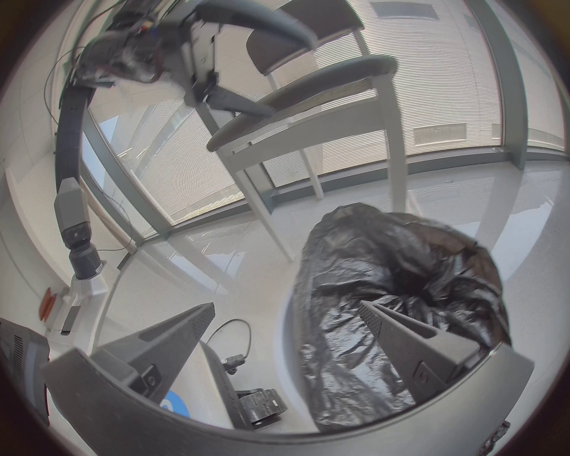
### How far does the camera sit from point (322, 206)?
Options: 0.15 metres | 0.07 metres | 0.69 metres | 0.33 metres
0.69 metres

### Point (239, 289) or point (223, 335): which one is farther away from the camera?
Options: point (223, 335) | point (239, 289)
point (239, 289)

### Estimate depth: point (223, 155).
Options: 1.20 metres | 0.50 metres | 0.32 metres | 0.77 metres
0.32 metres

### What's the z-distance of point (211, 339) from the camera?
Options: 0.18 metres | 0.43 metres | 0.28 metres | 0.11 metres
0.43 metres

